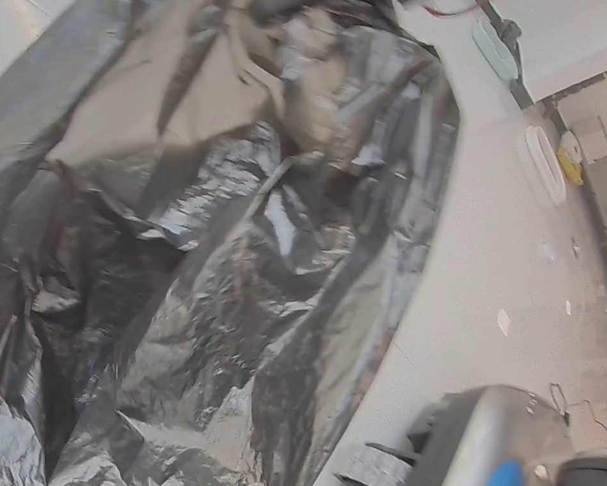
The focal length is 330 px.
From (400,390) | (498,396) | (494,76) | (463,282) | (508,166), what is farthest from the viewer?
(494,76)

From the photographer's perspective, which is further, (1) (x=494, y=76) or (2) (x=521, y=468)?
(1) (x=494, y=76)

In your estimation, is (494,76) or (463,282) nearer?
(463,282)

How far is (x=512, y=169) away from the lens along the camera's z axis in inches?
52.14

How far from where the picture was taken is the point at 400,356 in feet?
1.984

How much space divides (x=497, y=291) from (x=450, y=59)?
36.93 inches

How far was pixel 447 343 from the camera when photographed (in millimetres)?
709

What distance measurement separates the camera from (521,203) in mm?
1289

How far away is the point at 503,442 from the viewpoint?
1.098 ft

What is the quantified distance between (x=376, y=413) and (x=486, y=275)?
1.908 feet

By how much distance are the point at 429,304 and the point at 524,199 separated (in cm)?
97.8

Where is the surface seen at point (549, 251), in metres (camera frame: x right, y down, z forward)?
(1.143, -0.010, 1.400)

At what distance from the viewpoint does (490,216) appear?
102.4cm

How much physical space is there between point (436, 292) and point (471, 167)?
0.524 m

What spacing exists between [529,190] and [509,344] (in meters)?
0.846

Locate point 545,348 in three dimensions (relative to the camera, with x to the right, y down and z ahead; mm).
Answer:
(957, 358, 1118)

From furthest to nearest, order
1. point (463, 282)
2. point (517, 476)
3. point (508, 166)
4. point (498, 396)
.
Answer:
point (508, 166), point (463, 282), point (498, 396), point (517, 476)

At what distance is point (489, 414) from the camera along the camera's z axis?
35.8 centimetres

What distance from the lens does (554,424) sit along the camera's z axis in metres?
0.456

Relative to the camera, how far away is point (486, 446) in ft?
1.063

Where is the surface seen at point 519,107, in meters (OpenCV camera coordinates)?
(1.275, -0.847, 1.820)

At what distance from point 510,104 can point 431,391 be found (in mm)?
1736

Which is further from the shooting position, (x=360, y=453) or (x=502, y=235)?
(x=502, y=235)
